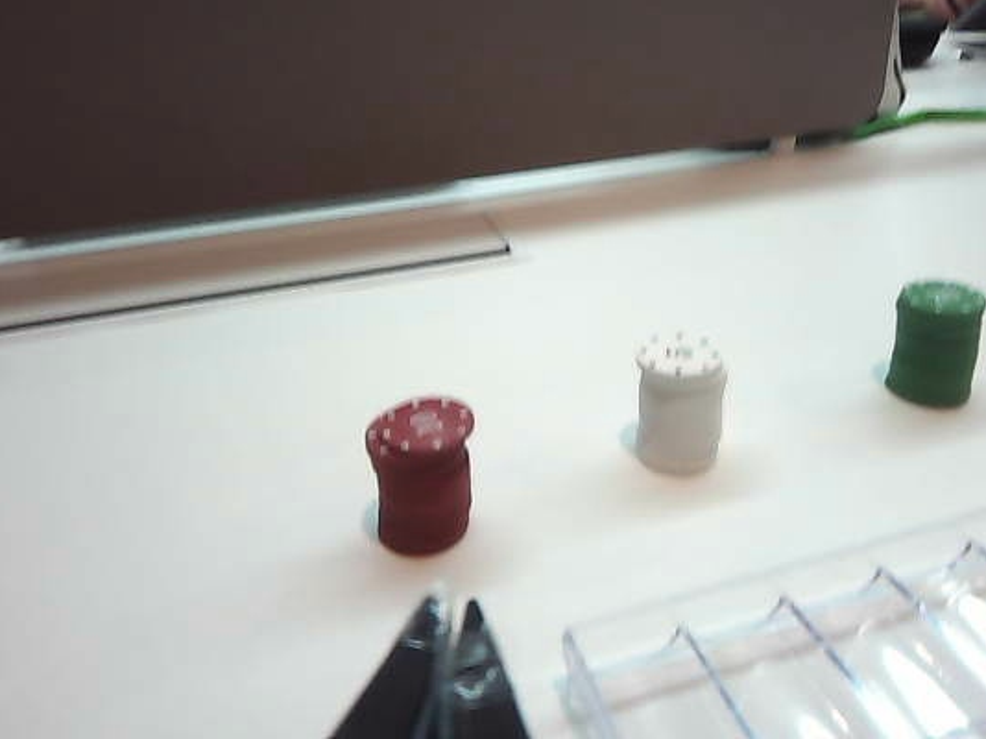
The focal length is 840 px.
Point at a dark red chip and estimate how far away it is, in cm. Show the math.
Location: (416, 438)
Edges: (420, 398), (420, 553)
Size in pixels = 553 - 398 = 155 px
Physical size: about 6.3 cm
Distance = focal length * physical size / size in pixels = 840 * 6.3 / 155 = 34.1 cm
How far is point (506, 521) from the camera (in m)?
0.36
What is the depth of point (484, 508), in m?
0.37
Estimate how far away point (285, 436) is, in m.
0.43
